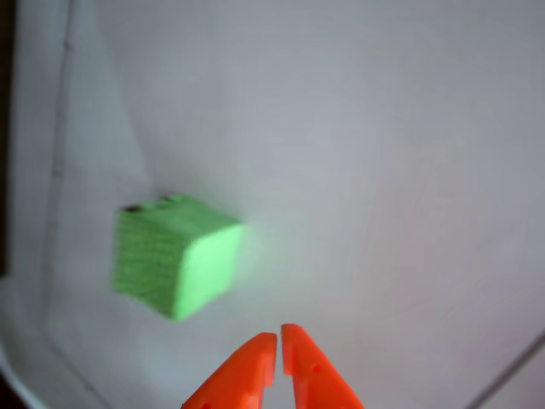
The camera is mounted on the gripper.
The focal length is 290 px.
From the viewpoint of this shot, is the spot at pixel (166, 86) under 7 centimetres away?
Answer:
No.
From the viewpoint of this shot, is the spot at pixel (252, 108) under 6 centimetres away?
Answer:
No.
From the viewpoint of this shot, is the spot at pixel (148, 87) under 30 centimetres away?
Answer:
Yes.
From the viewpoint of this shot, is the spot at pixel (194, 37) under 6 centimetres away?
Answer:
No.
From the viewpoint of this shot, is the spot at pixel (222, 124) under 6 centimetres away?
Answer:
No.
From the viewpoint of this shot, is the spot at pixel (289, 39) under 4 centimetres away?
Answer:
No.
